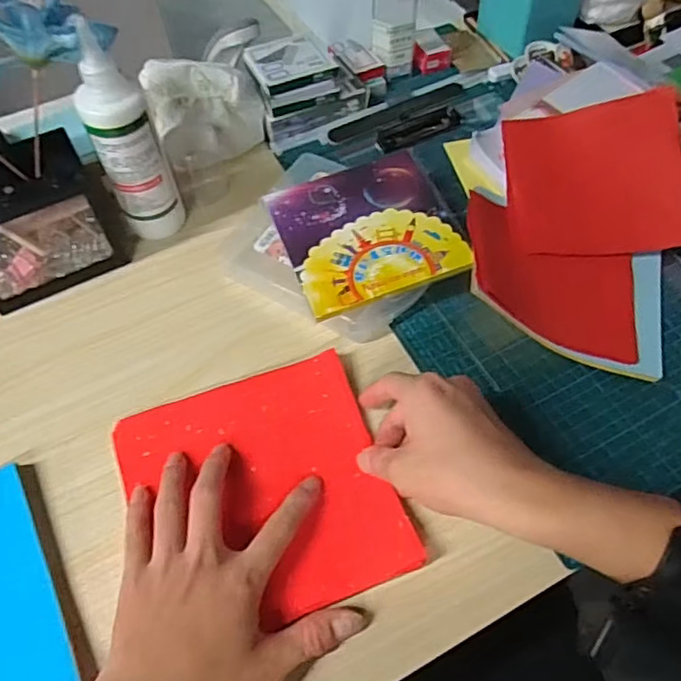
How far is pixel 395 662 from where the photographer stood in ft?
1.205

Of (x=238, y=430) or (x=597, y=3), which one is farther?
(x=597, y=3)

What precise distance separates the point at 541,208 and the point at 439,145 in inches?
5.39

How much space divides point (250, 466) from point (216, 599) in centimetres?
10.6

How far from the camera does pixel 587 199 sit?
1.721 feet

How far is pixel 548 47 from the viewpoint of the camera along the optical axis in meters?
0.661

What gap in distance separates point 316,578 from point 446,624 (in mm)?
87

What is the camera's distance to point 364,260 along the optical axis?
47.9cm

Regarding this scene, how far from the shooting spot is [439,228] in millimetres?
489

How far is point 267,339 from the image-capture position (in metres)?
0.493

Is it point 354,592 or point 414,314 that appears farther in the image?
point 414,314

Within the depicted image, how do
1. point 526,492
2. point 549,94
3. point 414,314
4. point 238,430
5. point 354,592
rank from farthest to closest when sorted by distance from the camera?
point 549,94 → point 414,314 → point 238,430 → point 354,592 → point 526,492

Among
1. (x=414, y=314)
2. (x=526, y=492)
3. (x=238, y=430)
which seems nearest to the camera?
(x=526, y=492)

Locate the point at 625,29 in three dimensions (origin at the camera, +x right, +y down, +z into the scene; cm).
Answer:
(33.8, -36.8, 69.6)

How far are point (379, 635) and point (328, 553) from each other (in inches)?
2.32

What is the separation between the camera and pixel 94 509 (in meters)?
0.415

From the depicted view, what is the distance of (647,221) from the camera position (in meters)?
0.507

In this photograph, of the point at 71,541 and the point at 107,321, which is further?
the point at 107,321

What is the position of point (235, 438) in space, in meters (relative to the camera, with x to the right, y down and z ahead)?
(-0.079, 0.074, 0.440)

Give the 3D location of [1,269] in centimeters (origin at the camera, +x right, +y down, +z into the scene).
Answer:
(-29.5, -6.1, 51.1)

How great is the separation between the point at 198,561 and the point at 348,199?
0.315 m

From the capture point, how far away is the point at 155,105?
0.580m

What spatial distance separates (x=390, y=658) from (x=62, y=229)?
43.9 centimetres
